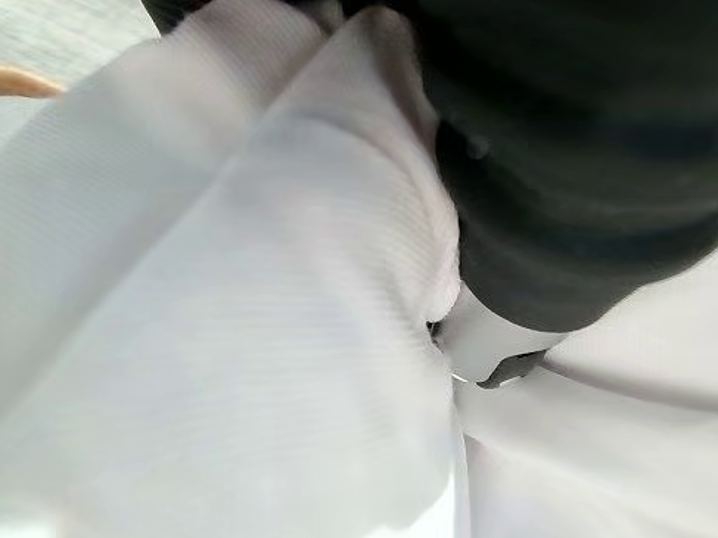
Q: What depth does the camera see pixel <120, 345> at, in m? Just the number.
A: 0.066
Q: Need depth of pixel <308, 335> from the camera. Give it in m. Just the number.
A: 0.049
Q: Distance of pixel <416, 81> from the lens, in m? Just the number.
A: 0.061
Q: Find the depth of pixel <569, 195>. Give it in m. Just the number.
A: 0.076
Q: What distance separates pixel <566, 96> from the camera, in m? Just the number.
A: 0.065
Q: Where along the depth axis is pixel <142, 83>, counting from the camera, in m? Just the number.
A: 0.068
